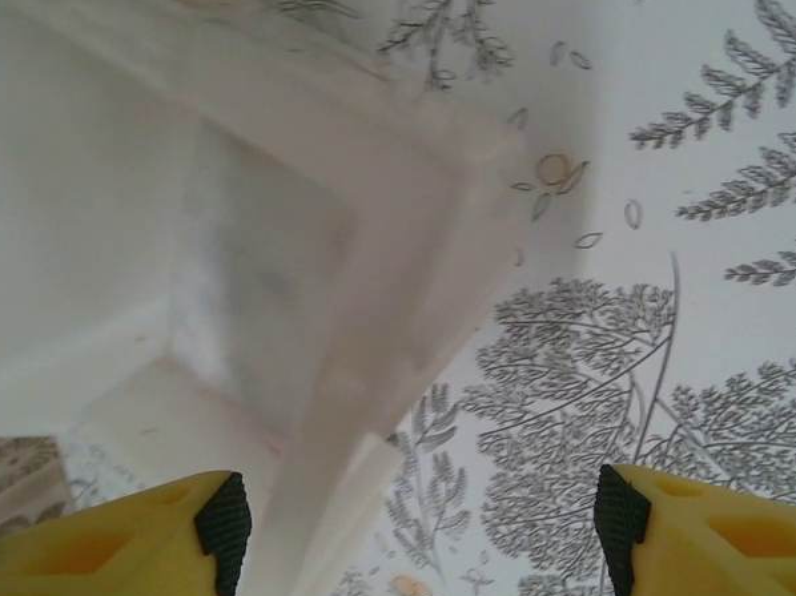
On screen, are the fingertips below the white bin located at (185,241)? Yes.
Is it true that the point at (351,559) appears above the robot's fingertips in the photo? No.
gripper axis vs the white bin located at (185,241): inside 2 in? no
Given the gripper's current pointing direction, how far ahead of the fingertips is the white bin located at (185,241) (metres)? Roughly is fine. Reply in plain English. Measured along the approach axis, the fingertips are short of the white bin located at (185,241) by 0.11 m.
